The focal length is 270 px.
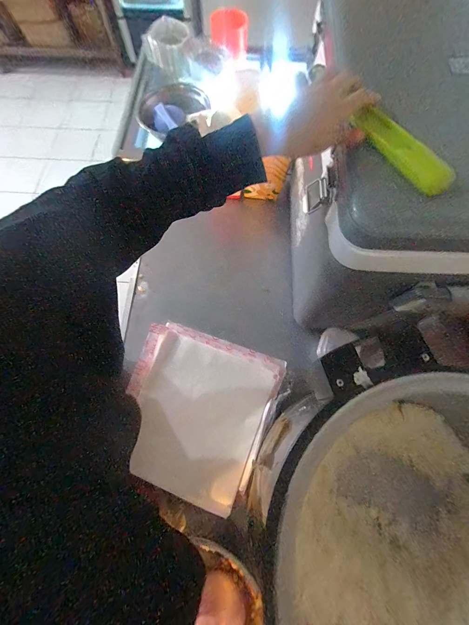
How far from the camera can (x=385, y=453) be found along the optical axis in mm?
446

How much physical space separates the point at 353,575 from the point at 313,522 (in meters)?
0.070

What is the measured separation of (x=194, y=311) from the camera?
2.233 feet

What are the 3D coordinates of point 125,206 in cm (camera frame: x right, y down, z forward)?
(-11.1, -10.8, 27.6)

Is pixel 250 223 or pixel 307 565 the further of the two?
pixel 250 223

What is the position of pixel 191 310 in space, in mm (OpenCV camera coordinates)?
(-108, -5, 680)

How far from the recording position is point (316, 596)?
29.0 centimetres

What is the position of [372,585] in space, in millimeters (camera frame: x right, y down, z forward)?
(171, 338, 336)

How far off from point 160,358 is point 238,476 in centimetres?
27.9

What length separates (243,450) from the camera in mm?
539

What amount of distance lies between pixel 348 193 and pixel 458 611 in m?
0.520

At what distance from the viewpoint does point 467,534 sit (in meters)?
0.409

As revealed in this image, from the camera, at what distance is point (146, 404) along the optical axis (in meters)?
0.559

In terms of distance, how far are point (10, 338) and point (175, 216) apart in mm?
211

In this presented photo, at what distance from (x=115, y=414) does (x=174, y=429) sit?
0.738ft

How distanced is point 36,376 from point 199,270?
46.3cm

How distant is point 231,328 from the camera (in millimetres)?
670

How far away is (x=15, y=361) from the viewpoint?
0.275 m

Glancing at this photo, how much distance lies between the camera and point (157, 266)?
2.271 feet

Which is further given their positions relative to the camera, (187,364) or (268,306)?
(268,306)

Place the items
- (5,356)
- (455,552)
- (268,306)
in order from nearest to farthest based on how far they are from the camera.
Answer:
(5,356), (455,552), (268,306)

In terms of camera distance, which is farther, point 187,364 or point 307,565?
point 187,364

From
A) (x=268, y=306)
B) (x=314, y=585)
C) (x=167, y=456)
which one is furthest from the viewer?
(x=268, y=306)
